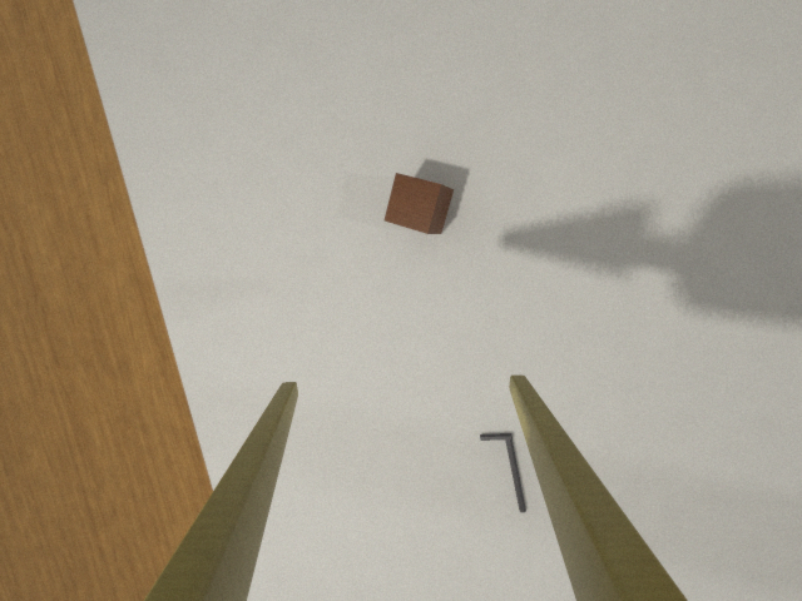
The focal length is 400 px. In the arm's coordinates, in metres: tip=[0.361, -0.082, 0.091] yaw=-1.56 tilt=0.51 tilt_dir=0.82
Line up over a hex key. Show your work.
Hex key: pixel (513, 465)
Spot straight below the gripper: (475, 318)
Error right in the image ≈ 0.030 m
Error up in the image ≈ -0.115 m
Image right, in the arm's axes = (cos(yaw), sin(yaw)) = (cos(-1.56), sin(-1.56)) = (0.011, -1.000)
Image up, in the arm's axes = (-sin(yaw), cos(yaw)) = (1.000, 0.011)
Move = error right × image right + error up × image up = 0.030 × (0.011, -1.000) + (-0.115) × (1.000, 0.011) = (-0.115, -0.031) m
Target = tip + move = (0.361, -0.082) + (-0.115, -0.031) = (0.246, -0.113) m
Distance to move = √((-0.115)² + (-0.031)²) = 0.119 m
Lined up before moving (within 0.02 m)? 0.119 ≥ 0.02, so no
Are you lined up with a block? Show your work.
Block: pixel (419, 204)
Spot straight below the gripper: (475, 318)
Error right in the image ≈ -0.032 m
Error up in the image ≈ 0.086 m
Image right, in the arm's axes = (cos(yaw), sin(yaw)) = (cos(-1.56), sin(-1.56)) = (0.011, -1.000)
Image up, in the arm's axes = (-sin(yaw), cos(yaw)) = (1.000, 0.011)
Move = error right × image right + error up × image up = -0.032 × (0.011, -1.000) + 0.086 × (1.000, 0.011) = (0.086, 0.033) m
Target = tip + move = (0.361, -0.082) + (0.086, 0.033) = (0.447, -0.049) m
Distance to move = √(0.086² + 0.033²) = 0.092 m
Lined up (within 0.02 m)? 0.092 ≥ 0.02, so no
